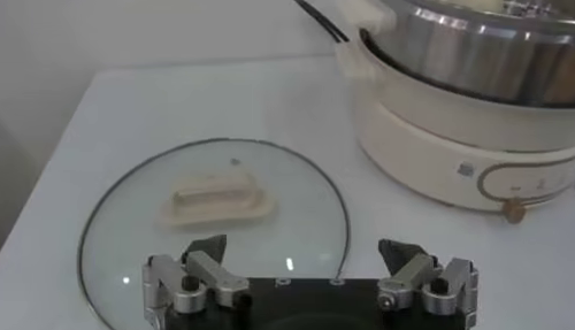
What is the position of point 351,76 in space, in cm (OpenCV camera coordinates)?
(6.7, -9.4, 40.1)

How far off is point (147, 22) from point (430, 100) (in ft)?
1.541

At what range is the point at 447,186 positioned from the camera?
0.407 m

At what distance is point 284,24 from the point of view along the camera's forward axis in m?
0.651

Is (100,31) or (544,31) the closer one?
(544,31)

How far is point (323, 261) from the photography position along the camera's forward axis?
0.370m

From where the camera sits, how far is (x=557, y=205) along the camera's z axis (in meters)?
0.439

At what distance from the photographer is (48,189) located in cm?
43.5

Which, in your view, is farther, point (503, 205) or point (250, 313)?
point (503, 205)

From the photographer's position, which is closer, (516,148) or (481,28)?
(481,28)

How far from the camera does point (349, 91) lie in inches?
24.35

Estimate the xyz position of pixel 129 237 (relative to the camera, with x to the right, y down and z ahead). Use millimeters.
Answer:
(-160, 73, 381)

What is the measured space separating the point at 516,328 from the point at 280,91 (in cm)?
43.5

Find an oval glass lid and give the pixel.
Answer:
(214, 228)

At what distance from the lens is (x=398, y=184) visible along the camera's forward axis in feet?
1.502

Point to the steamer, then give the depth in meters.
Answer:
(513, 45), 0.303 meters

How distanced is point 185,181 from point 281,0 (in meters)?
0.386

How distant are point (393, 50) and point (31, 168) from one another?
0.710 metres

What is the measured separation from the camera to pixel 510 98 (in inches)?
12.90
